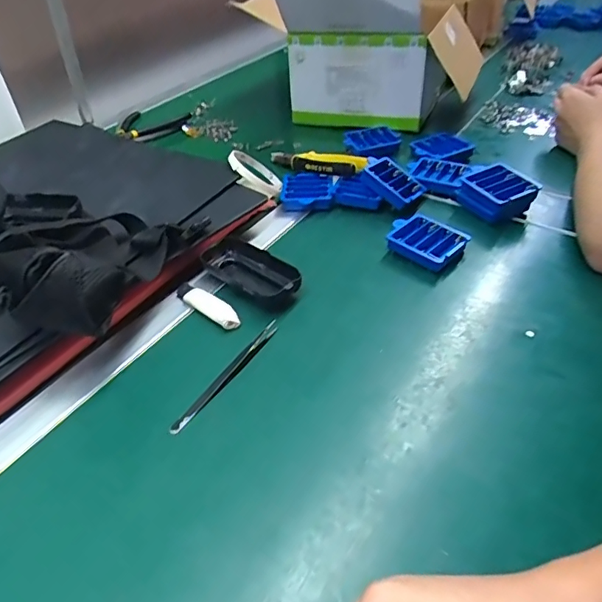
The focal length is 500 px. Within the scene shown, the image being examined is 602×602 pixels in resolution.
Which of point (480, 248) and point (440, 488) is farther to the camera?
point (480, 248)

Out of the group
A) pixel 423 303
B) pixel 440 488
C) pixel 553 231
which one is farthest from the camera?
pixel 553 231

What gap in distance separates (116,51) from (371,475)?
187.7 cm

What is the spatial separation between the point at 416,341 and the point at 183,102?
24.46 inches

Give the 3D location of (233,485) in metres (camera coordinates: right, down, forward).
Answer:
(-0.048, 0.133, 0.362)

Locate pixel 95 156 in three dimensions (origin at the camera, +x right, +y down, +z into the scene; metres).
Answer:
(-0.265, -0.186, 0.649)

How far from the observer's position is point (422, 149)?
677mm

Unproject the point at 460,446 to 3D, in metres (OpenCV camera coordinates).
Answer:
(0.117, 0.107, 0.371)

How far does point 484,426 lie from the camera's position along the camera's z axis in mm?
381

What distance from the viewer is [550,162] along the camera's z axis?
26.71 inches

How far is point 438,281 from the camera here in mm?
522

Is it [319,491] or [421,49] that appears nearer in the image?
[319,491]

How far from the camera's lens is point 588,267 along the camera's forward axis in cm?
49.9

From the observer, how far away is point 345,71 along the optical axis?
28.41 inches

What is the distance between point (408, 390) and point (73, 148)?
54.1 cm

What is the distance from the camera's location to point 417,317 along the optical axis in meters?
0.479

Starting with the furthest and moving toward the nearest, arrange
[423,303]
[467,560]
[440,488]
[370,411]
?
[423,303] → [370,411] → [440,488] → [467,560]

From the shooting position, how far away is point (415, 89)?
2.436ft

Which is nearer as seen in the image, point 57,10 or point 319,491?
point 319,491

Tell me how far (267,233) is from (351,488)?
358mm

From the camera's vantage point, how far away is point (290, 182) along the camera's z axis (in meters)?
0.649

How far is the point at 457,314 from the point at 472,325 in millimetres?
19

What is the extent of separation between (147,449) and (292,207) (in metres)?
0.342
